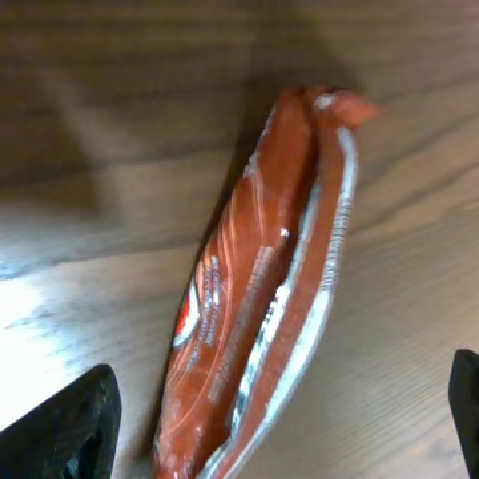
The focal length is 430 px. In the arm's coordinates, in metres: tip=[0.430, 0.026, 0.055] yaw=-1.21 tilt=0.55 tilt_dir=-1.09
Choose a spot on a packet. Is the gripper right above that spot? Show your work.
Packet: at (257, 301)
Spot straight below the gripper: (173, 280)
Error right in the picture ≈ 0.017 m
Error up in the picture ≈ 0.001 m
Picture right, in the arm's axes = (cos(yaw), sin(yaw)) = (cos(-1.21), sin(-1.21)) = (0.353, -0.936)
Picture up, in the arm's axes = (-sin(yaw), cos(yaw)) = (0.936, 0.353)
Move = error right × picture right + error up × picture up = 0.017 × (0.353, -0.936) + 0.001 × (0.936, 0.353) = (0.007, -0.016) m
Target = tip + move = (0.430, 0.026) + (0.007, -0.016) = (0.437, 0.010) m
Distance to move = √(0.007² + (-0.016)²) = 0.017 m
Lined up (within 0.02 m)? 0.017 < 0.02, so yes
